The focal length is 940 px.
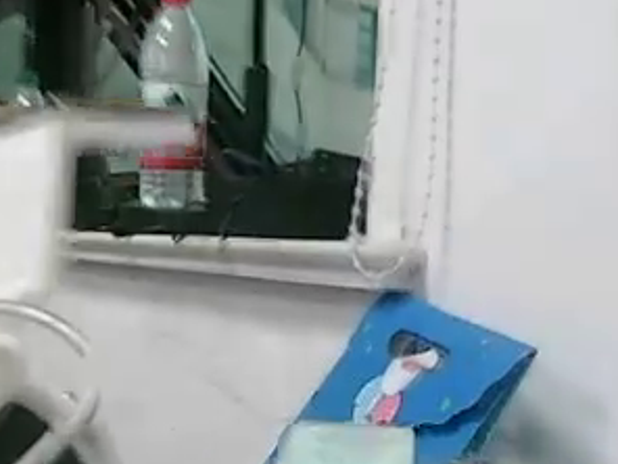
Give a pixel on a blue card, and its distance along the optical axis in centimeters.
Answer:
[408, 377], 55.6 centimeters

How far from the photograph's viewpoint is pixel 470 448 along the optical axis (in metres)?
0.488

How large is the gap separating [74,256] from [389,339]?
0.556 meters

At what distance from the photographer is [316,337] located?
72.1 centimetres

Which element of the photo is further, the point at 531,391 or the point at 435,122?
the point at 435,122

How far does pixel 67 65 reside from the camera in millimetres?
1523

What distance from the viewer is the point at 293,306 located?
747 mm

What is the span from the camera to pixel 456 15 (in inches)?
25.08

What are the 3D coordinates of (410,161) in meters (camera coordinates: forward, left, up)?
(0.658, -0.070, 0.049)

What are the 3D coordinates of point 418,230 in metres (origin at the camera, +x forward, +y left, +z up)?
(0.646, -0.075, 0.001)

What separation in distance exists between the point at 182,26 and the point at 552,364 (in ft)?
2.058

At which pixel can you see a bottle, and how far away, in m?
[174, 53], 1.022 m

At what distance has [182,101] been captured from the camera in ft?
3.353

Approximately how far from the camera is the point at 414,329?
1.935 ft

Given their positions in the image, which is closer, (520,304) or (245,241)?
(520,304)

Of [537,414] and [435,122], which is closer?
[537,414]

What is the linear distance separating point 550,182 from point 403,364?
14.1 centimetres

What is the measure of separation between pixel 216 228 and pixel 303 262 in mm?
205

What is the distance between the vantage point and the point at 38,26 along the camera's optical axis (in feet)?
5.000
